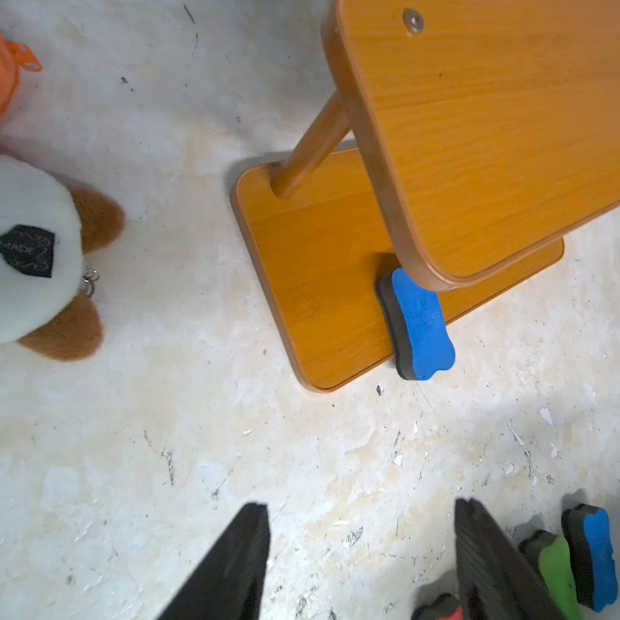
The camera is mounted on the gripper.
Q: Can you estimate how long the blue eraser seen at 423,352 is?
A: 2.8 inches.
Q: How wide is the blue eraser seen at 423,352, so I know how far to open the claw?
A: 1.5 inches.
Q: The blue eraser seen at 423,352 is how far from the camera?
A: 10.0 inches.
